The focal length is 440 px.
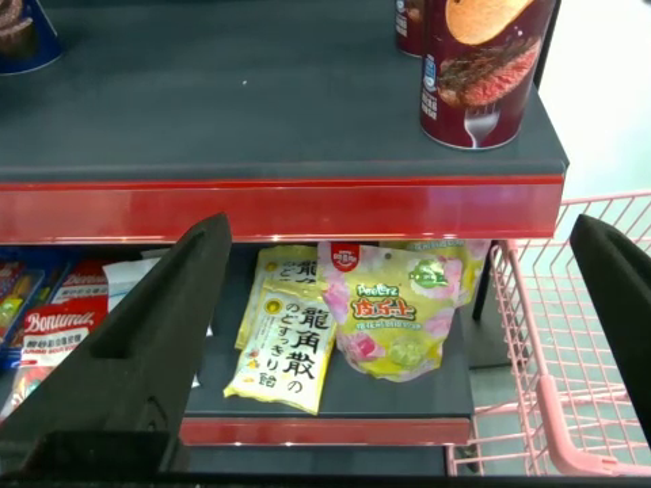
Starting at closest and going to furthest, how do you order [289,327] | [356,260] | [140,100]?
1. [140,100]
2. [356,260]
3. [289,327]

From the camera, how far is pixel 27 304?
2.363ft

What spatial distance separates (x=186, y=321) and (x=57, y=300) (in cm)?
72.5

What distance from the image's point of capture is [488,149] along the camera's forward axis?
0.266 meters

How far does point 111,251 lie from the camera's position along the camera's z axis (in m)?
0.766

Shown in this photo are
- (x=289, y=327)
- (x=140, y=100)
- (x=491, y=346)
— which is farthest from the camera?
(x=491, y=346)

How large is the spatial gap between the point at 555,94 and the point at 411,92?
6.630ft

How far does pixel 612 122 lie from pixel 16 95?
211.7 centimetres

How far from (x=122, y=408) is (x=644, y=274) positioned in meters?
0.109

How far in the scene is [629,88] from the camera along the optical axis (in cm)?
197.1

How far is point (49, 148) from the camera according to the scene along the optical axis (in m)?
0.317

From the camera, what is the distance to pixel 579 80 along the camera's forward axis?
6.683 feet

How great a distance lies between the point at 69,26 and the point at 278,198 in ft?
1.161

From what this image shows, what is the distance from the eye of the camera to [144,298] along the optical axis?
0.305 ft

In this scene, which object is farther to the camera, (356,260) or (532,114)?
(356,260)

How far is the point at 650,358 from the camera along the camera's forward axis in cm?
8.6

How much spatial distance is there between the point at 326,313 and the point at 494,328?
0.672 meters

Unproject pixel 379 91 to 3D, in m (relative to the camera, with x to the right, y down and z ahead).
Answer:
(0.040, -0.113, 0.328)

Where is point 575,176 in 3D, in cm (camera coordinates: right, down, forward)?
(96.1, -25.9, 163.8)

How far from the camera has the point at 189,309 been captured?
10.1 cm

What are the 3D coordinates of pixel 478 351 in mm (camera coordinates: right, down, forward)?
(390, 276, 1113)

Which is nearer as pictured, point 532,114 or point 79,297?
point 532,114

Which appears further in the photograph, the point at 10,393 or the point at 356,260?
the point at 10,393
